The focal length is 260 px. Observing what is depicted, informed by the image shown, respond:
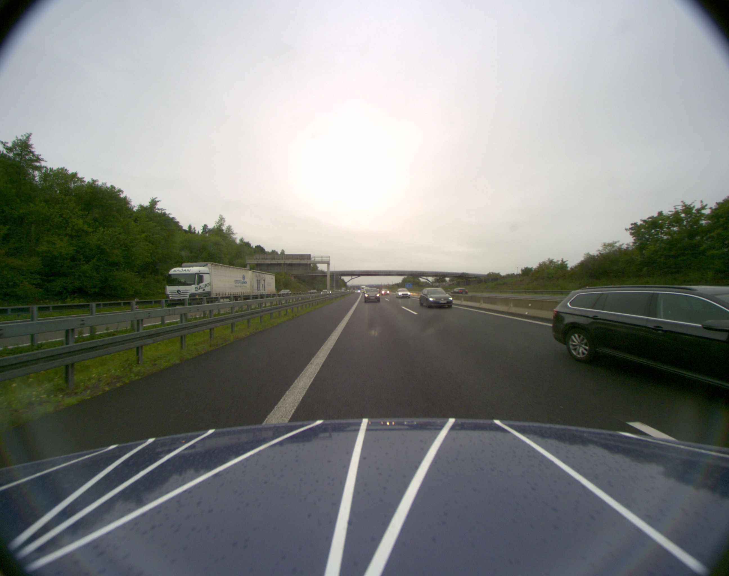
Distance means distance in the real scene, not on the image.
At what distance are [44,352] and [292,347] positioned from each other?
19.4 ft

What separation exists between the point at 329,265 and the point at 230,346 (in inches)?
1689

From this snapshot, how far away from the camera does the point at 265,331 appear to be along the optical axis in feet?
35.5

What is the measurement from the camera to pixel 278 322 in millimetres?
13531

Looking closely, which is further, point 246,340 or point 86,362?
point 246,340

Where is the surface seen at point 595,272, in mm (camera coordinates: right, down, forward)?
(32746, -2682, 36505)

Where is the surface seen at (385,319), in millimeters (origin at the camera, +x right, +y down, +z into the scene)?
(1001, 1493, 13363)

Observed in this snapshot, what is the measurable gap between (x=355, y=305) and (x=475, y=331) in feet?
52.1

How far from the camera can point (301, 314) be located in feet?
55.8

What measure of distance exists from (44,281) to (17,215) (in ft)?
20.5

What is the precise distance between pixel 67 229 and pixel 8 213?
3405mm

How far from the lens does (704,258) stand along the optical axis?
25322 mm

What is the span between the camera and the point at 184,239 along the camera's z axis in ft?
138

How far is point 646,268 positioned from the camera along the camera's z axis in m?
29.6

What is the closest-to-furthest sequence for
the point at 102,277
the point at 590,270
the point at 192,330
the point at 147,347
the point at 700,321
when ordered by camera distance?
the point at 700,321
the point at 147,347
the point at 192,330
the point at 102,277
the point at 590,270

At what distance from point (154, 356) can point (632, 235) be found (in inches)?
1811

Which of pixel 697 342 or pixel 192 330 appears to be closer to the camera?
pixel 697 342

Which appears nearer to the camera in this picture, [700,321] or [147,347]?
[700,321]

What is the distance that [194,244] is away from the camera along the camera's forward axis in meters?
42.5

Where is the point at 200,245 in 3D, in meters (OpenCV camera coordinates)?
(-27.21, -7.46, 42.16)

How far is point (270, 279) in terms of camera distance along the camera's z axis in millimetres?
37273

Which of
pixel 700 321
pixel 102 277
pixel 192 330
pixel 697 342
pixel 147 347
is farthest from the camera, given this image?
pixel 102 277

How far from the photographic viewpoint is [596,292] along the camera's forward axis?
3018cm
